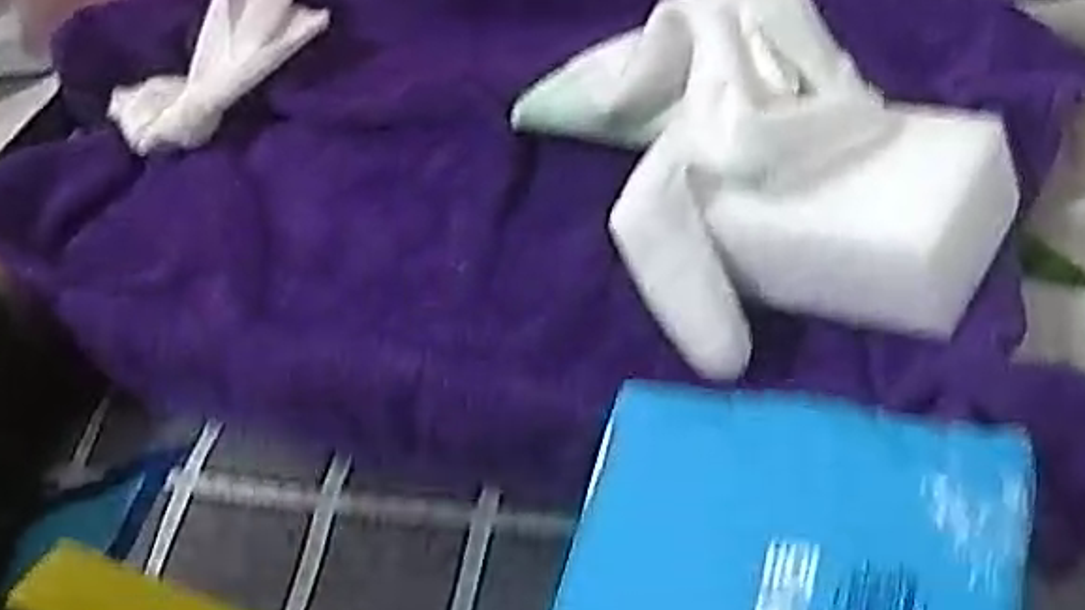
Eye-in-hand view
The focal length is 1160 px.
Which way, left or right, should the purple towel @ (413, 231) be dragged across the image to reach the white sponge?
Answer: right
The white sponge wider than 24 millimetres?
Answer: Yes
